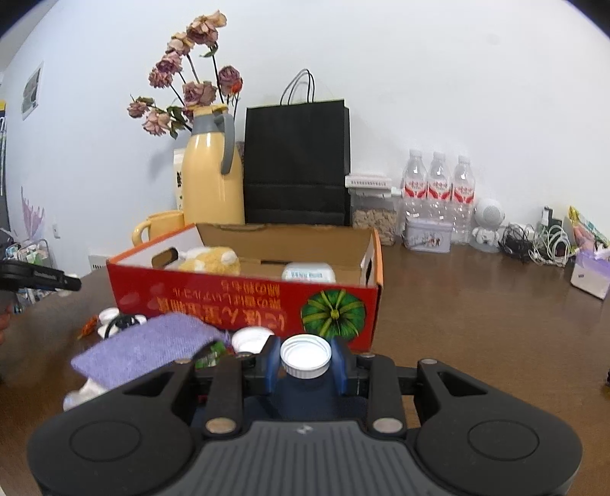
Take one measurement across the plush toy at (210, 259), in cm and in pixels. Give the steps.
Actual size ≈ 7.2 cm
Endpoints: (186, 258), (239, 261)
Size in the image = √((239 - 186)² + (261 - 258)²) = 53 px
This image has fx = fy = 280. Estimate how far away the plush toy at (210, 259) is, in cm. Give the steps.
Distance = focal length × actual size / size in the image = 280 × 7.2 / 53 = 38.0 cm
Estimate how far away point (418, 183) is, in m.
0.610
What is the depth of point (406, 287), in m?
0.398
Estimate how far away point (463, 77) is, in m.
0.508
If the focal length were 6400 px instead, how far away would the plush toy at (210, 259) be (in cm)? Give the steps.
Distance = focal length × actual size / size in the image = 6400 × 7.2 / 53 = 869.4 cm
